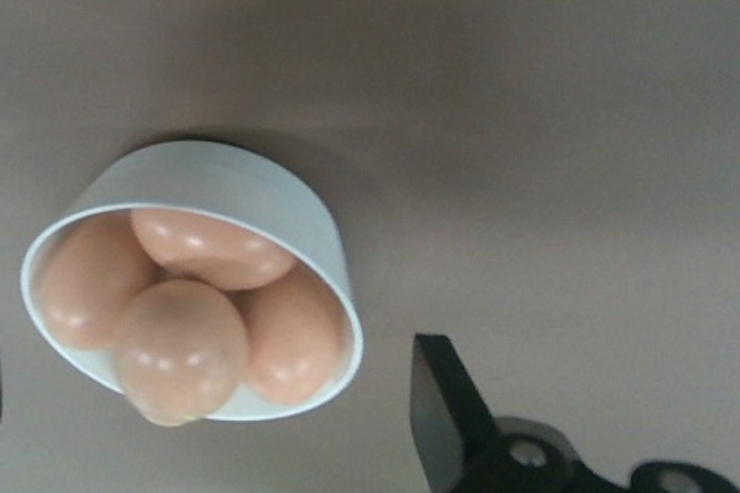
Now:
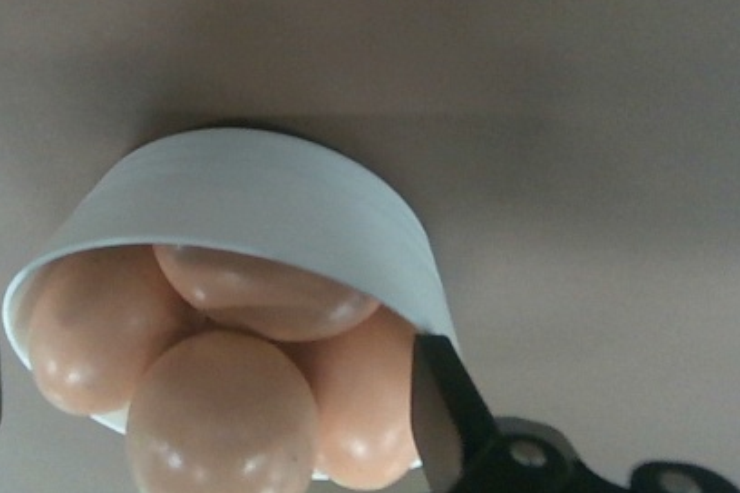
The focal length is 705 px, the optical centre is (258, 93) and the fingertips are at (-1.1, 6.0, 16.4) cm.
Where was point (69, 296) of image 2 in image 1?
[73, 260]
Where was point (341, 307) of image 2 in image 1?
[266, 264]
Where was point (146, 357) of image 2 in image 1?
[124, 302]
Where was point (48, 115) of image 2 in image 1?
[60, 129]
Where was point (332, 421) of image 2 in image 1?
[260, 350]
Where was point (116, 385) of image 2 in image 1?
[104, 324]
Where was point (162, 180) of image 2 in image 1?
[142, 172]
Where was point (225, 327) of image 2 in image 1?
[183, 278]
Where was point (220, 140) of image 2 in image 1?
[188, 147]
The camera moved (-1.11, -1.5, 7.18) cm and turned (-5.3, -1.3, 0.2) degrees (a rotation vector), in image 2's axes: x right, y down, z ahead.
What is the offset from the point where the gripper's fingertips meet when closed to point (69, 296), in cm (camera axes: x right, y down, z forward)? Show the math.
Same point in image 1: (73, 260)
Lens distortion: small
Corrected for the turn = (73, 260) rotated by (5.3, 1.3, -0.2) degrees = (94, 192)
Shift in y = 192 − 296 = -104 px
Pixels from centre = 192 − 93 = 99 px
Depth = (focal length × move down − pixels from centre × move ahead) / shift = (705 × (-1.5) − 99 × 7.18) / (-104) = (-1057.5 − 710.82) / (-104) = -1768.32 / (-104) = 17.0 cm
Right of the camera = (x − centre x) × depth / focal length = (69 − 258) × 17.0 / 705 = -4.6 cm
Down from the camera = (y − centre y) × depth / focal length = (296 − 93) × 17.0 / 705 = 4.9 cm
From the fingertips = (right, down, depth) − fingertips = (-4.6, 4.9, 17.0) − (-1.1, 6.0, 16.4) = (-3.5, -1.1, 0.6) cm
If I closed now, would that point be between the fingertips? maybe
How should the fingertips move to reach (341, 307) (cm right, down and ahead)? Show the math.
Same point in image 1: (266, 264)
Lens distortion: small
Corrected for the turn = (266, 264) rotated by (5.3, 1.3, -0.2) degrees = (282, 196)
Shift in y = 196 − 307 = -111 px
Pixels from centre = 196 − 93 = 103 px
Depth = (focal length × move down − pixels from centre × move ahead) / shift = (705 × (-1.5) − 103 × 7.18) / (-111) = (-1057.5 − 739.54) / (-111) = -1797.04 / (-111) = 16.2 cm
Right of the camera = (x − centre x) × depth / focal length = (341 − 258) × 16.2 / 705 = 1.9 cm
Down from the camera = (y − centre y) × depth / focal length = (307 − 93) × 16.2 / 705 = 4.9 cm
From the fingertips = (right, down, depth) − fingertips = (1.9, 4.9, 16.2) − (-1.1, 6.0, 16.4) = (3.0, -1.1, -0.2) cm
If I closed now, would that point be between the fingertips? maybe
